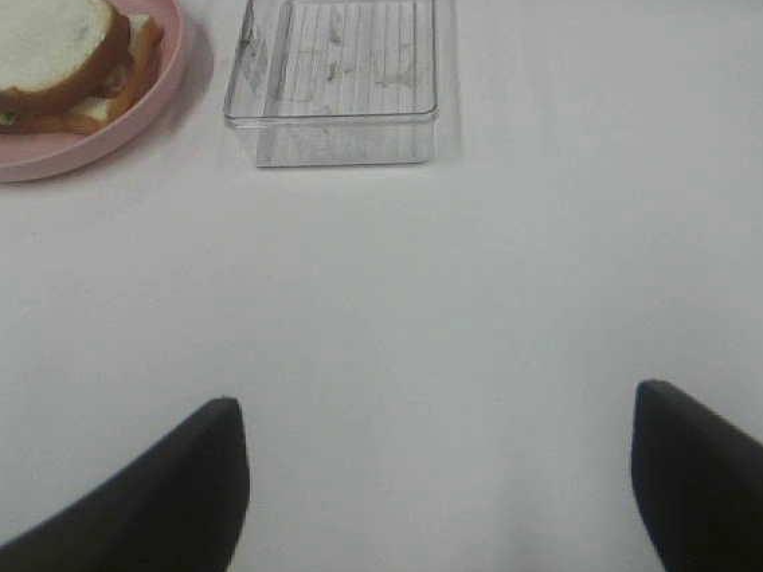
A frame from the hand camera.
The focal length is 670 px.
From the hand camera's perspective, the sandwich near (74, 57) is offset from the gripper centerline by 4 centimeters up.
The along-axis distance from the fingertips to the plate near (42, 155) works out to 36 centimeters.
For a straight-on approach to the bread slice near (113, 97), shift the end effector 21 centimeters left and 1 centimeter up.
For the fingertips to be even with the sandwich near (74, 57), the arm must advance 36 centimeters.
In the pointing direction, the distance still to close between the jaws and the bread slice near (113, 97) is 37 centimeters.
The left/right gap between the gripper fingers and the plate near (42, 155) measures 25 centimeters left.
